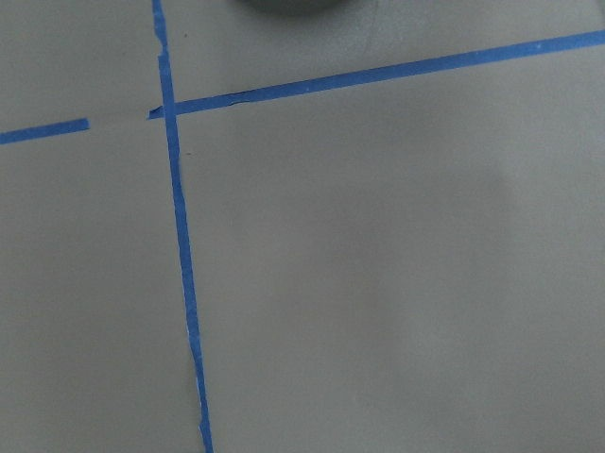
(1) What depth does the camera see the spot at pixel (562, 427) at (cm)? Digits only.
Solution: 31.8
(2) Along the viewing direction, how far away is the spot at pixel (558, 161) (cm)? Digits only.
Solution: 31.5
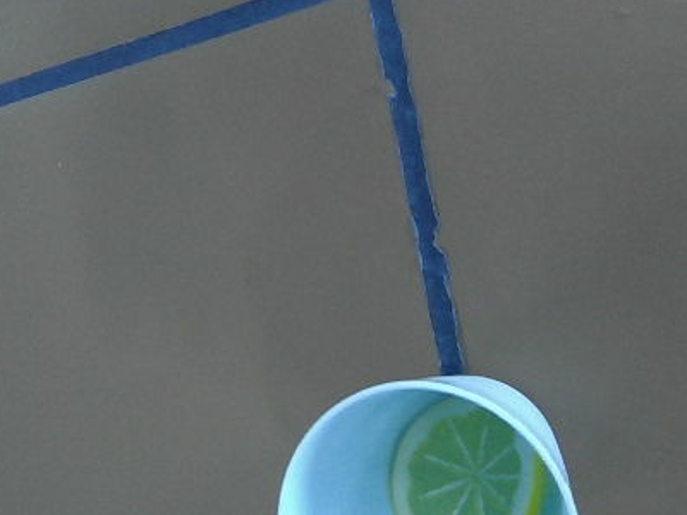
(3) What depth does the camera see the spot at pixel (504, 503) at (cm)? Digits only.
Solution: 25.7
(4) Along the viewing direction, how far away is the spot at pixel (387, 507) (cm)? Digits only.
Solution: 26.3
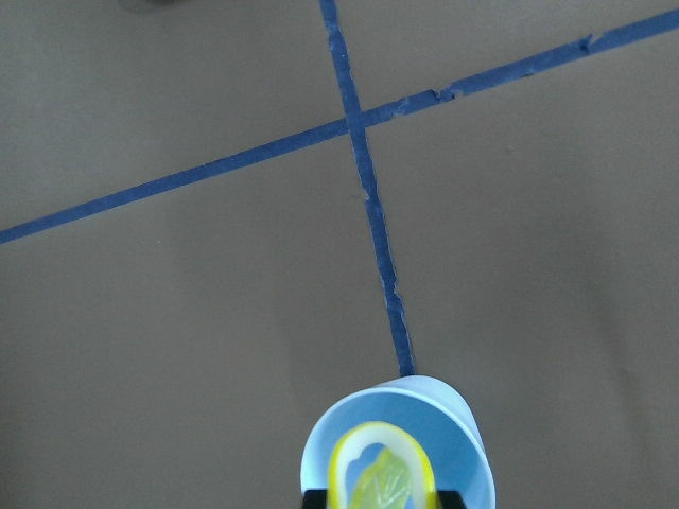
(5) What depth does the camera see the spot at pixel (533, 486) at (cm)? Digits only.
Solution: 25.2
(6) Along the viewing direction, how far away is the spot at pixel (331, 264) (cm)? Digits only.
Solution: 29.1
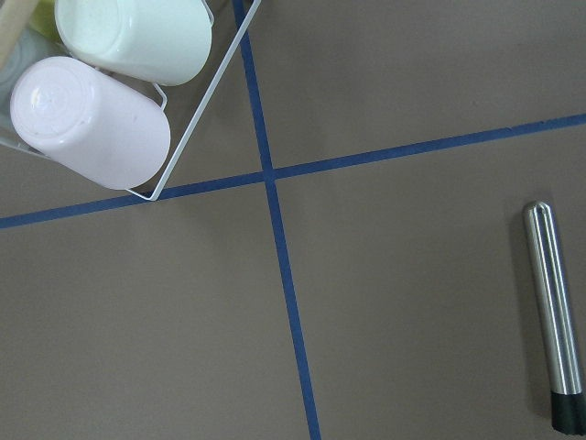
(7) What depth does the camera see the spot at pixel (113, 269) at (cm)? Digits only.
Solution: 40.8
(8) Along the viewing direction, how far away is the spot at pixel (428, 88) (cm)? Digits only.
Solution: 40.8
